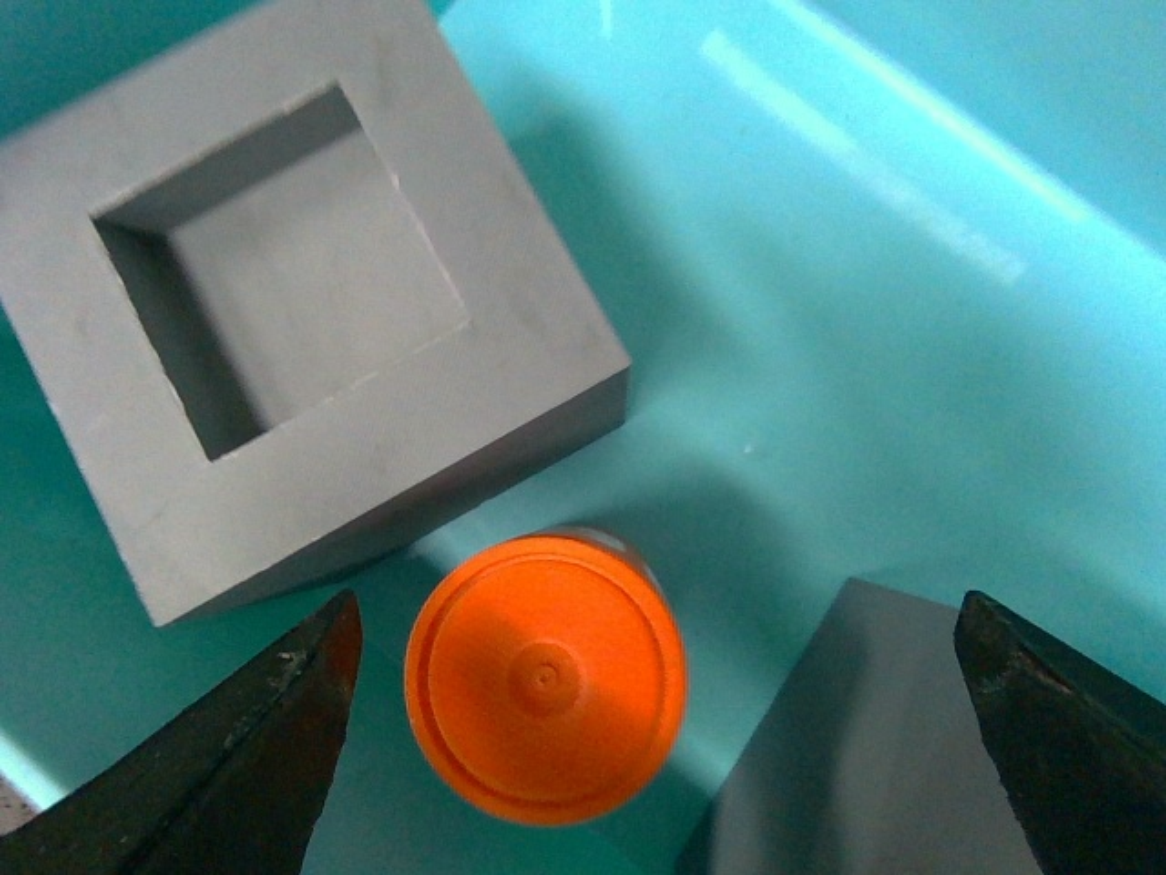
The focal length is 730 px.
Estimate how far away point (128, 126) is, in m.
0.127
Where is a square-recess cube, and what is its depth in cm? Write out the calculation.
Location: (310, 323)
Edges: (59, 420), (520, 173)
Size in the image = √((520 − 59)² + (420 − 173)²) = 523 px
Actual size ≈ 8.9 cm
Distance = focal length × actual size ÷ size in the image = 730 × 8.9 ÷ 523 = 12.4 cm
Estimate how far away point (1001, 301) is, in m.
0.198
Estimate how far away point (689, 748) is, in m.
0.189
